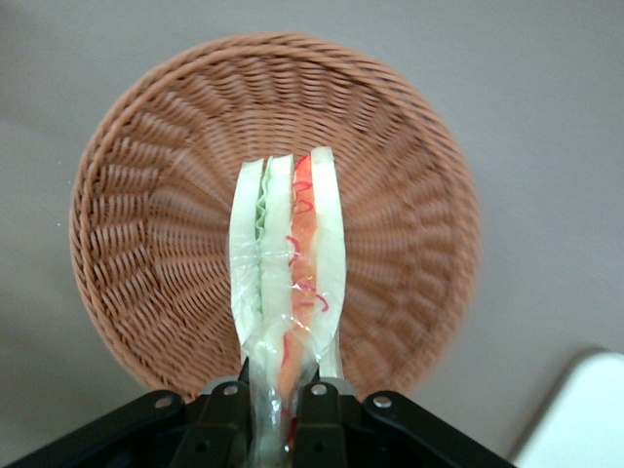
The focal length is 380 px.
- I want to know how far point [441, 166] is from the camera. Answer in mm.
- I'd estimate 254 mm.
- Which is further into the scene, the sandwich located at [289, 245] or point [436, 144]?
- My answer is point [436, 144].
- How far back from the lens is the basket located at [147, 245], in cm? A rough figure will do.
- Estimated at 31 cm.
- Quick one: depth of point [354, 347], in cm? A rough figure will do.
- About 32 cm from the camera.
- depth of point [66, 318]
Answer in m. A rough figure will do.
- I'd say 0.34 m.
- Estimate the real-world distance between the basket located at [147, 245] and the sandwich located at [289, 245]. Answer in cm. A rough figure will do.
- The distance is about 20 cm.
